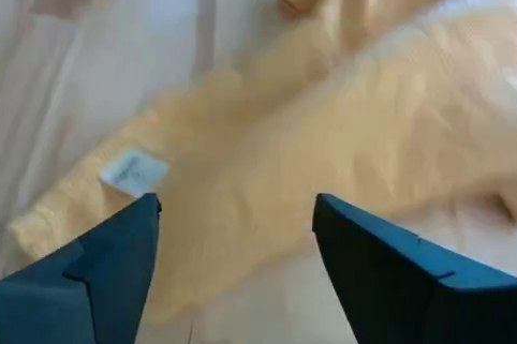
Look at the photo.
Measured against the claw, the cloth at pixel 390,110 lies right.
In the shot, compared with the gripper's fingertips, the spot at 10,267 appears lower.
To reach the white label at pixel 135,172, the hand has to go left.
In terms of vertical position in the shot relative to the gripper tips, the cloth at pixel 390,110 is further up.
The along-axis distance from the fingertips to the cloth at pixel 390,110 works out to 11.4 cm.
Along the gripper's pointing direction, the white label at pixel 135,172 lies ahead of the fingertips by 8.2 cm.
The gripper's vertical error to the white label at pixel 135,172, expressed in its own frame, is 2.1 cm down.
